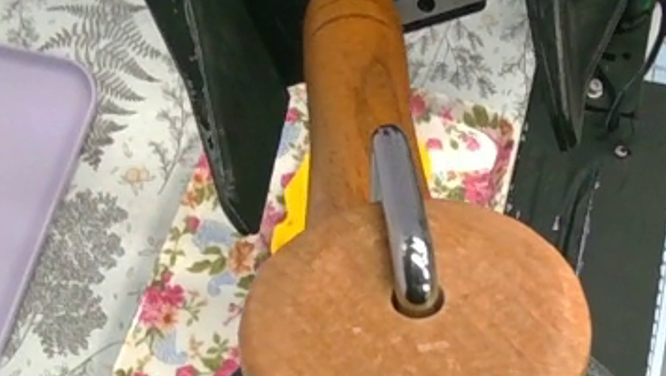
The depth of the point at (8, 122) is 64 centimetres.
Measured from the camera, the point at (173, 2) is 23 centimetres away.
A straight line from the point at (410, 212) to the point at (8, 122) would be 59 centimetres long.
Looking through the camera, the point at (601, 81) is about 60 centimetres away.
